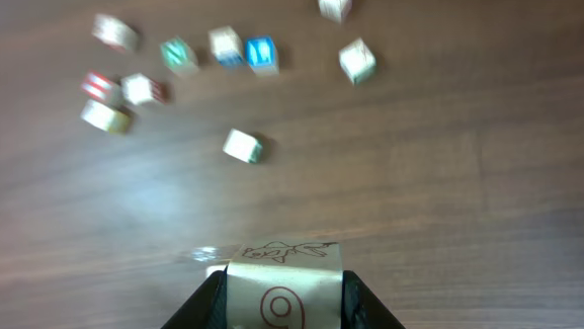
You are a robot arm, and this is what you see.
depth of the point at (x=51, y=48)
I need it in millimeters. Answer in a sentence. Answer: Seen from the camera, the point at (x=51, y=48) lies at a depth of 488 mm.
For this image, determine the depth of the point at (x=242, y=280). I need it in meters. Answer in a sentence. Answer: Looking through the camera, the point at (x=242, y=280) is about 0.087 m away.
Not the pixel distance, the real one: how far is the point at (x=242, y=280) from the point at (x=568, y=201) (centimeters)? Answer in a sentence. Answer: The point at (x=568, y=201) lies at a distance from the point at (x=242, y=280) of about 41.0 cm.
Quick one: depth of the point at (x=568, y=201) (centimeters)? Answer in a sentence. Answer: The distance from the camera to the point at (x=568, y=201) is 35.5 cm.
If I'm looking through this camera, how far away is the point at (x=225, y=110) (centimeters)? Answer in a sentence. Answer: The camera is separated from the point at (x=225, y=110) by 43.0 cm.
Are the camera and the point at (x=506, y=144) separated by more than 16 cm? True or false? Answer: true
